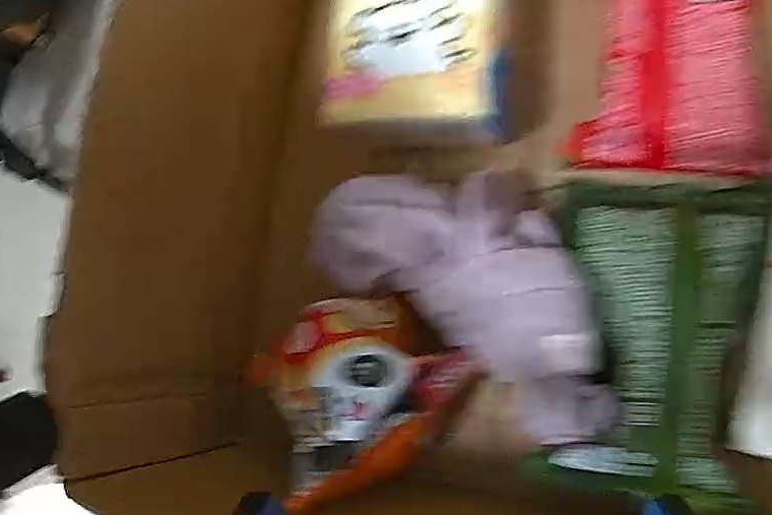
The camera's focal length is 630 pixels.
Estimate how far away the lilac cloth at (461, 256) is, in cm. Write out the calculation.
True span ≈ 10.0 cm
Endpoints: (362, 175), (600, 369)
Span in pixels = √((600 - 362)² + (369 - 175)²) = 307 px
Depth = focal length · true span / span in pixels = 630 · 10.0 / 307 = 20.5 cm
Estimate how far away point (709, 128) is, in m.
0.19
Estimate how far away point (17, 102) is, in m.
1.42
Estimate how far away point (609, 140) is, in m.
0.20
